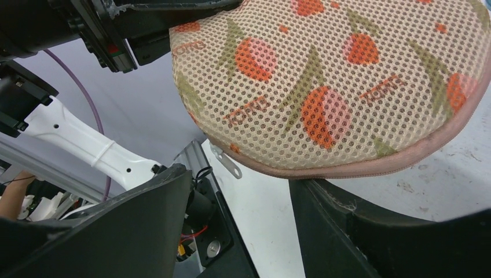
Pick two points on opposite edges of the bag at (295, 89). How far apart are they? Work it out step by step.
Physical size ≈ 14.6 cm
Edge pixels: (178, 89), (486, 89)
Size in the image = 486 - 178 = 308 px
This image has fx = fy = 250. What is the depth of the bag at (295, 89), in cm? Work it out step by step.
Distance = focal length · physical size / size in the image = 250 · 14.6 / 308 = 11.9 cm
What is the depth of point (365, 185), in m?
0.340
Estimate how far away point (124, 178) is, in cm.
39.2
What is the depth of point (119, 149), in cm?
40.1
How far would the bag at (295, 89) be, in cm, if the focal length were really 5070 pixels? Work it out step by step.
Distance = focal length · physical size / size in the image = 5070 · 14.6 / 308 = 240.3 cm
